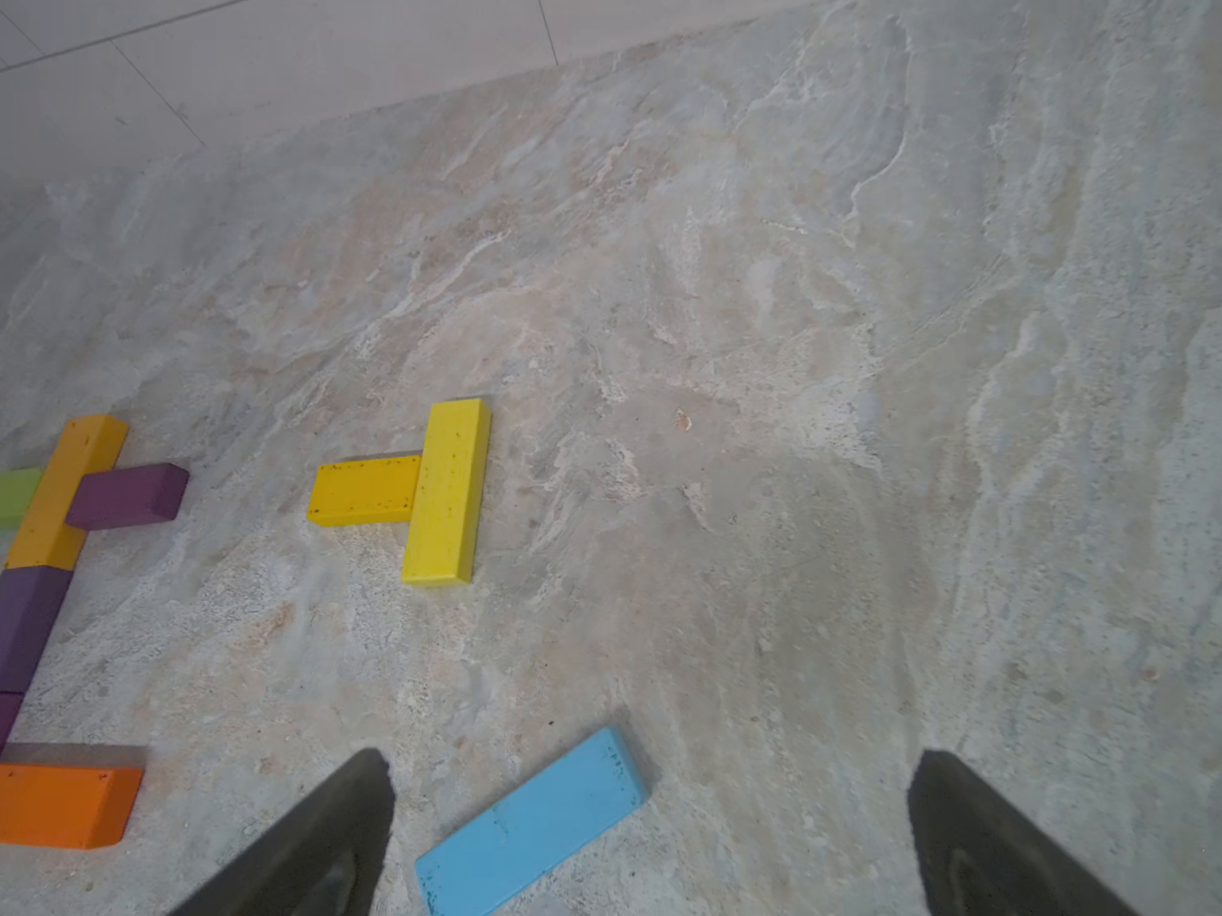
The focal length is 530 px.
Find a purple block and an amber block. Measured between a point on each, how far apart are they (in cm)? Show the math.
Purple block: at (127, 495), depth ≈ 30.7 cm
Amber block: at (70, 492), depth ≈ 31.6 cm
Gap in the image plane ≈ 4.3 cm
Depth gap = 31.6 - 30.7 = 0.9 cm
Distance = √(gap in the image plane² + depth gap²) = √(4.3² + 0.9²) = 4.4 cm
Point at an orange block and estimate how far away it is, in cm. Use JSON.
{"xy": [40, 806], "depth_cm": 24.1}
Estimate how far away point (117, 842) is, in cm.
24.0
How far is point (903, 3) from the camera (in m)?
0.36
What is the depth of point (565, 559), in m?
0.25
